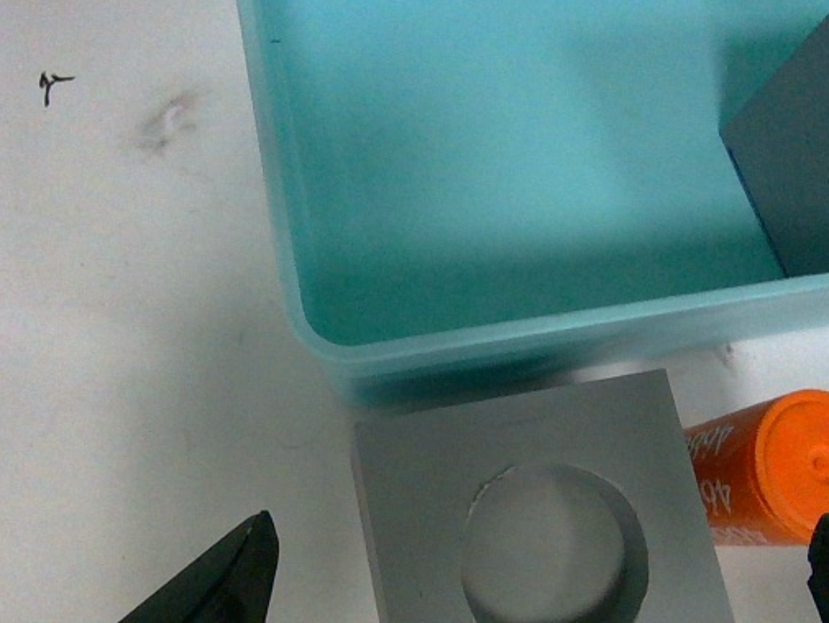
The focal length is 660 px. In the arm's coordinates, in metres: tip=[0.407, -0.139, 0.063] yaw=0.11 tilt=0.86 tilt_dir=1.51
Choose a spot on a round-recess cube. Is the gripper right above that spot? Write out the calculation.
Round-recess cube: pixel (552, 567)
Going straight down, the gripper lands at: (452, 549)
Offset right in the picture ≈ 0.027 m
Offset up in the picture ≈ -0.004 m
Picture right, in the arm's axes = (cos(yaw), sin(yaw)) = (cos(0.11), sin(0.11)) = (0.994, 0.110)
Picture up, in the arm's axes = (-sin(yaw), cos(yaw)) = (-0.110, 0.994)
Move = offset right × picture right + offset up × picture up = 0.027 × (0.994, 0.110) + (-0.004) × (-0.110, 0.994) = (0.027, -0.001) m
Goal = tip + move = (0.407, -0.139) + (0.027, -0.001) = (0.434, -0.140) m
Length of the move = √(0.027² + (-0.001)²) = 0.027 m
Lined up (within 0.02 m)? 0.027 ≥ 0.02, so no
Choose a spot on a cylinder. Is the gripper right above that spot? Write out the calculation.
Cylinder: pixel (792, 474)
Going straight down, the gripper lands at: (452, 549)
Offset right in the picture ≈ 0.097 m
Offset up in the picture ≈ 0.022 m
Picture right, in the arm's axes = (cos(yaw), sin(yaw)) = (cos(0.11), sin(0.11)) = (0.994, 0.110)
Picture up, in the arm's axes = (-sin(yaw), cos(yaw)) = (-0.110, 0.994)
Move = offset right × picture right + offset up × picture up = 0.097 × (0.994, 0.110) + 0.022 × (-0.110, 0.994) = (0.094, 0.033) m
Goal = tip + move = (0.407, -0.139) + (0.094, 0.033) = (0.501, -0.106) m
Length of the move = √(0.094² + 0.033²) = 0.100 m
Lined up (within 0.02 m)? 0.100 ≥ 0.02, so no
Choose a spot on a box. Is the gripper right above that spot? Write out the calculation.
Box: pixel (504, 176)
Going straight down, the gripper lands at: (452, 549)
Offset right in the picture ≈ 0.031 m
Offset up in the picture ≈ 0.159 m
Picture right, in the arm's axes = (cos(yaw), sin(yaw)) = (cos(0.11), sin(0.11)) = (0.994, 0.110)
Picture up, in the arm's axes = (-sin(yaw), cos(yaw)) = (-0.110, 0.994)
Move = offset right × picture right + offset up × picture up = 0.031 × (0.994, 0.110) + 0.159 × (-0.110, 0.994) = (0.013, 0.161) m
Goal = tip + move = (0.407, -0.139) + (0.013, 0.161) = (0.420, 0.022) m
Length of the move = √(0.013² + 0.161²) = 0.162 m
Lined up (within 0.02 m)? 0.162 ≥ 0.02, so no
